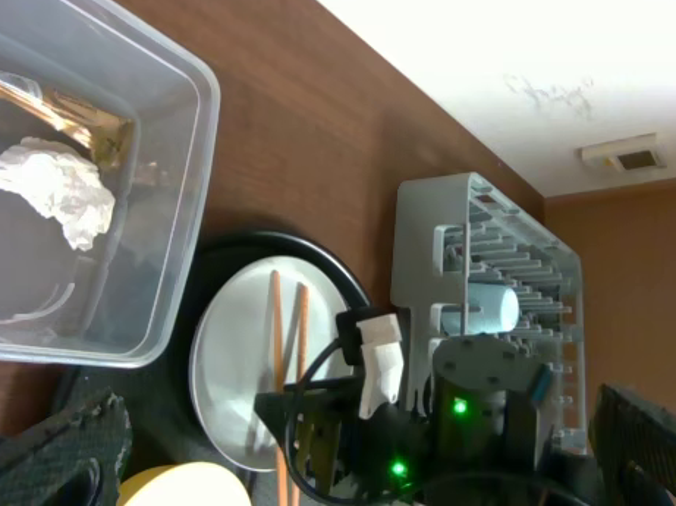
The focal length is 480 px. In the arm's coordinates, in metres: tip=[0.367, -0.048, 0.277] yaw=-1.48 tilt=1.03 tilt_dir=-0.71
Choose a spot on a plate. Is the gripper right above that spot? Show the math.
Plate: pixel (230, 354)
Going straight down, the gripper lands at: (34, 362)
Gap right in the image ≈ 0.174 m
Gap up in the image ≈ -0.004 m
Image right, in the arm's axes = (cos(yaw), sin(yaw)) = (cos(-1.48), sin(-1.48)) = (0.091, -0.996)
Image up, in the arm's axes = (-sin(yaw), cos(yaw)) = (0.996, 0.091)
Move = gap right * image right + gap up * image up = 0.174 * (0.091, -0.996) + (-0.004) * (0.996, 0.091) = (0.012, -0.174) m
Target = tip + move = (0.367, -0.048) + (0.012, -0.174) = (0.379, -0.222) m
Distance to move = sqrt(0.012^2 + (-0.174)^2) = 0.174 m
Lined up (within 0.02 m)? 0.174 >= 0.02, so no
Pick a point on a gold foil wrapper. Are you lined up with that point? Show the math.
Gold foil wrapper: pixel (96, 129)
Going straight down, the gripper lands at: (34, 362)
Gap right in the image ≈ 0.035 m
Gap up in the image ≈ 0.144 m
Image right, in the arm's axes = (cos(yaw), sin(yaw)) = (cos(-1.48), sin(-1.48)) = (0.091, -0.996)
Image up, in the arm's axes = (-sin(yaw), cos(yaw)) = (0.996, 0.091)
Move = gap right * image right + gap up * image up = 0.035 * (0.091, -0.996) + 0.144 * (0.996, 0.091) = (0.147, -0.022) m
Target = tip + move = (0.367, -0.048) + (0.147, -0.022) = (0.514, -0.070) m
Distance to move = sqrt(0.147^2 + (-0.022)^2) = 0.149 m
Lined up (within 0.02 m)? 0.149 >= 0.02, so no
